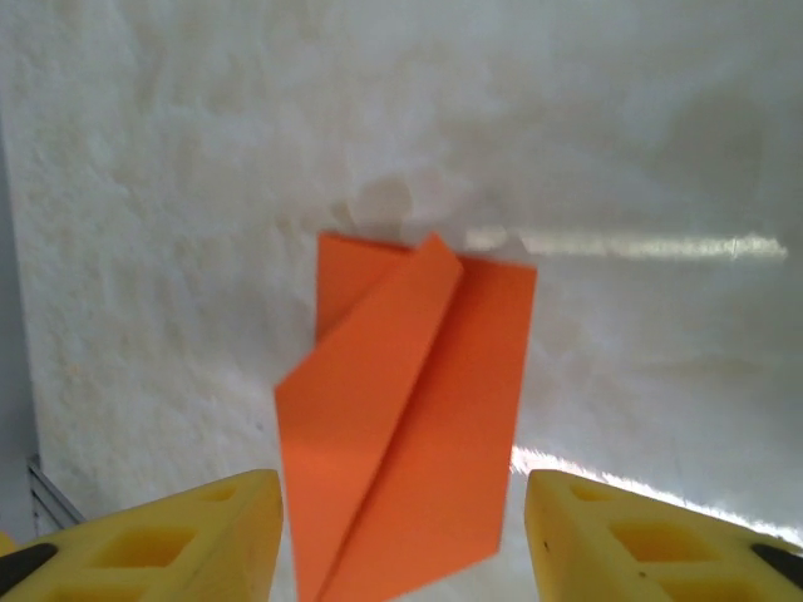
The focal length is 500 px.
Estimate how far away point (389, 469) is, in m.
0.184
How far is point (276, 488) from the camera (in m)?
0.090
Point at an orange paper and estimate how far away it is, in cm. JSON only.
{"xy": [408, 504], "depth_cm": 18.2}
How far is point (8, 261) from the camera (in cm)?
52.4
